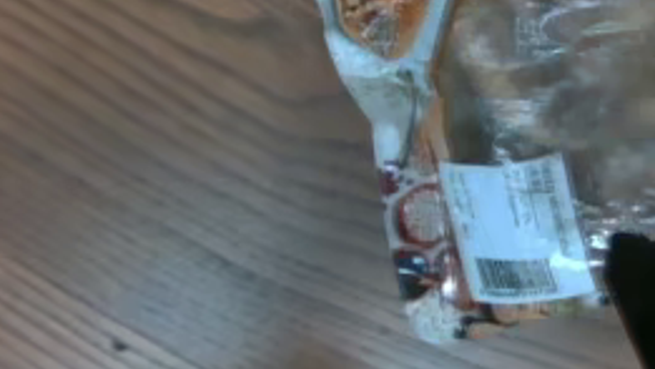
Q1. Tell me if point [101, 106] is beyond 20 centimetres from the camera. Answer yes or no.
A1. Yes.

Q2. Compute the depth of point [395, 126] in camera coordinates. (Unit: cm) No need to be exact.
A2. Roughly 25 centimetres.

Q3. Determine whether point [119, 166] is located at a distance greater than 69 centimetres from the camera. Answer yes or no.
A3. No.

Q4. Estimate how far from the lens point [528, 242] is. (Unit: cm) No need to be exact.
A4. Roughly 23 centimetres.

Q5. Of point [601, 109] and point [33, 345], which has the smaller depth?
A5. Point [601, 109].

